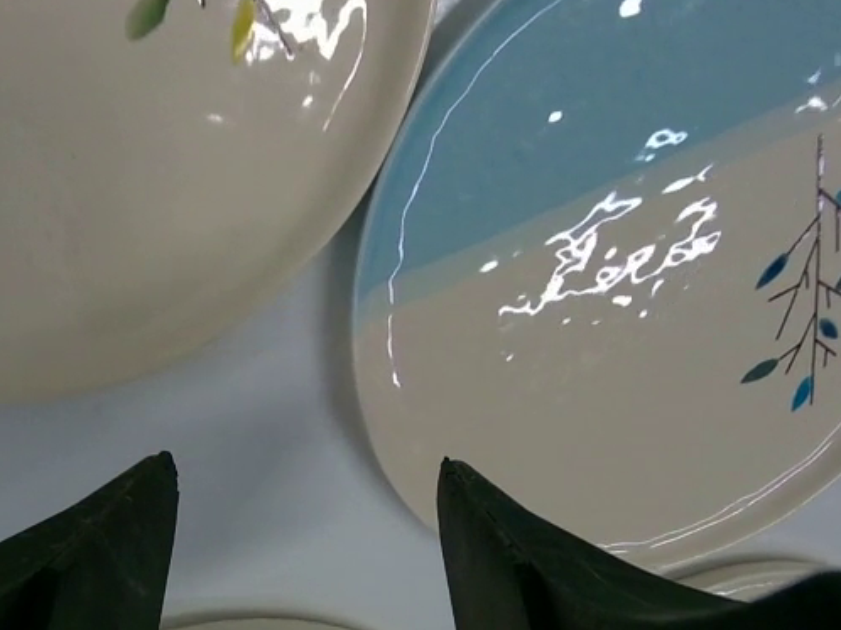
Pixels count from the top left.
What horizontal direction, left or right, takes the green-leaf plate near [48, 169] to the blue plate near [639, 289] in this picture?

Right

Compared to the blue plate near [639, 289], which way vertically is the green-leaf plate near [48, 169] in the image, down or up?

Up

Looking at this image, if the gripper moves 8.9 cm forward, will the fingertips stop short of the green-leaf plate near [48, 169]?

Nope

